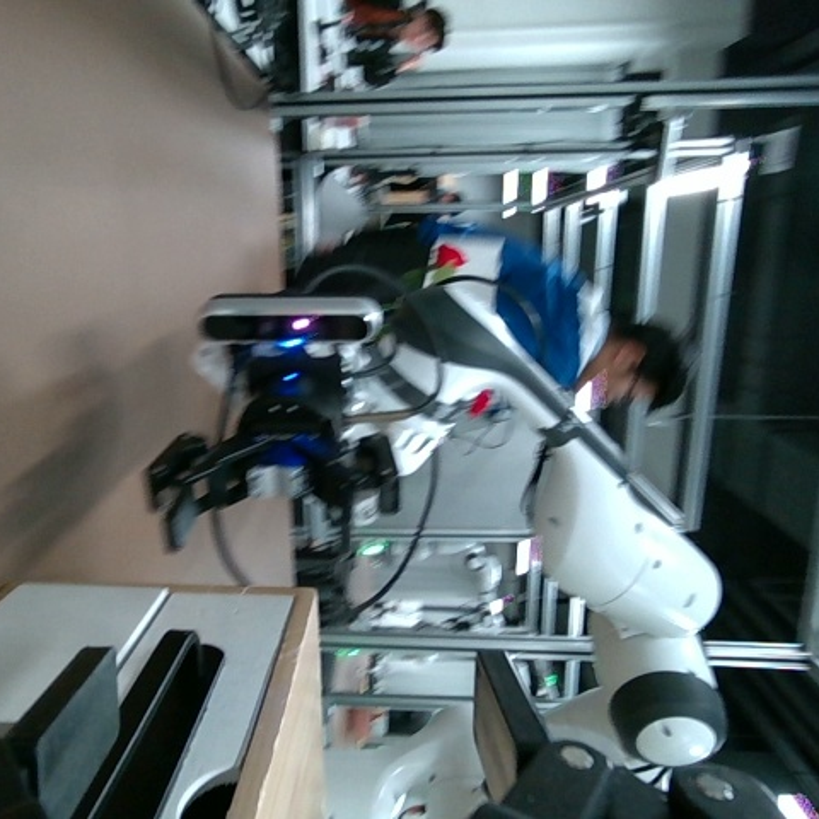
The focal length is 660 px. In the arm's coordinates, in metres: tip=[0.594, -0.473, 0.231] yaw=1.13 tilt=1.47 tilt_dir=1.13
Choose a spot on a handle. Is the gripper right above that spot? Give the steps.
Handle: at (156, 717)
Going straight down, the gripper lands: left of the image
Error right in the image ≈ 0.097 m
Error up in the image ≈ -0.072 m
Image right, in the arm's axes = (cos(yaw), sin(yaw)) = (cos(1.13), sin(1.13)) = (0.427, 0.904)
Image up, in the arm's axes = (-sin(yaw), cos(yaw)) = (-0.904, 0.427)
Move = error right * image right + error up * image up = 0.097 * (0.427, 0.904) + (-0.072) * (-0.904, 0.427) = (0.107, 0.057) m
Goal = tip + move = (0.594, -0.473) + (0.107, 0.057) = (0.701, -0.416) m
Distance to move = sqrt(0.107^2 + 0.057^2) = 0.121 m
Lined up (within 0.02 m)? 0.121 >= 0.02, so no
